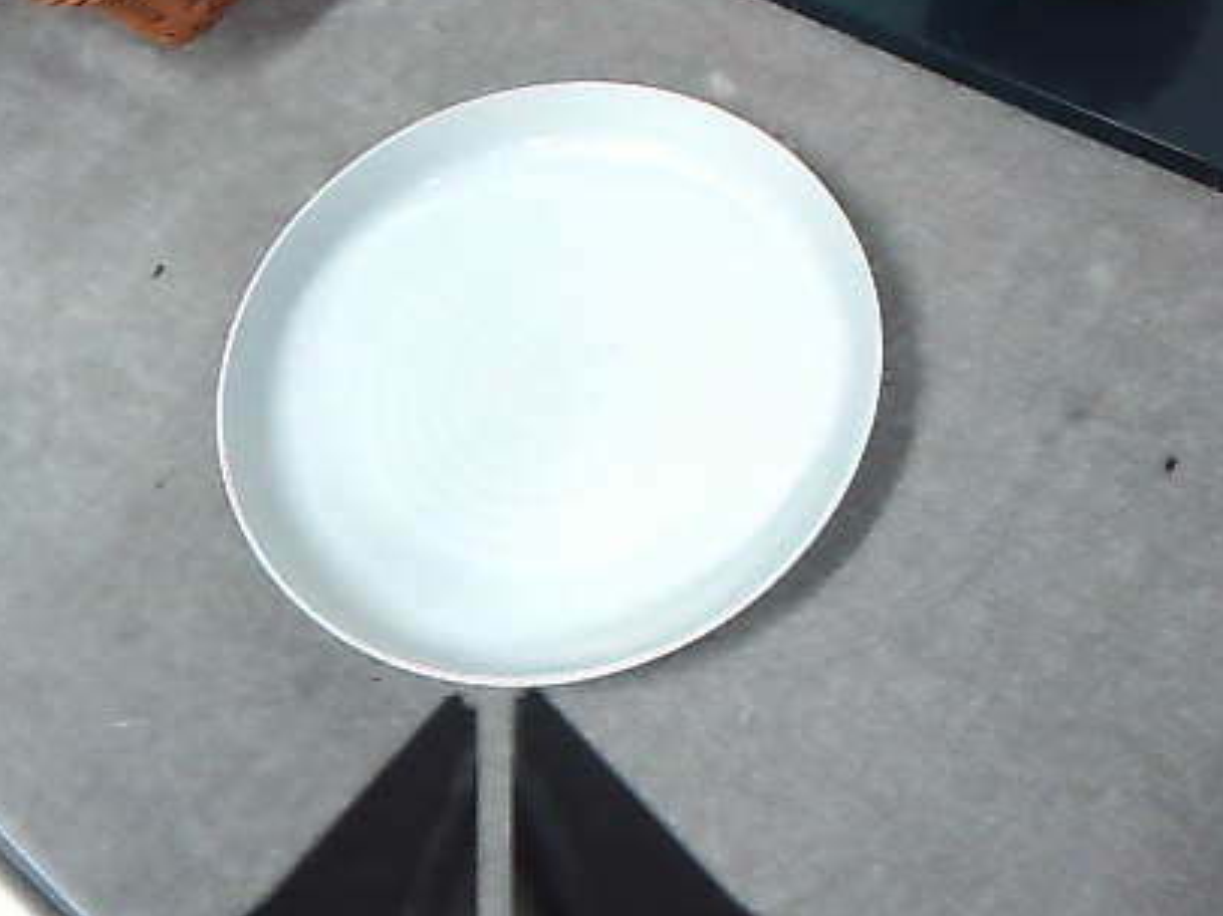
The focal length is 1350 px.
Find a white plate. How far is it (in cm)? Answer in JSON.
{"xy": [546, 399], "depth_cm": 38.3}
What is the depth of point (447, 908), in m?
0.097
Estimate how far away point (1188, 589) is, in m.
0.323
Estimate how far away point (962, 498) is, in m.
0.346
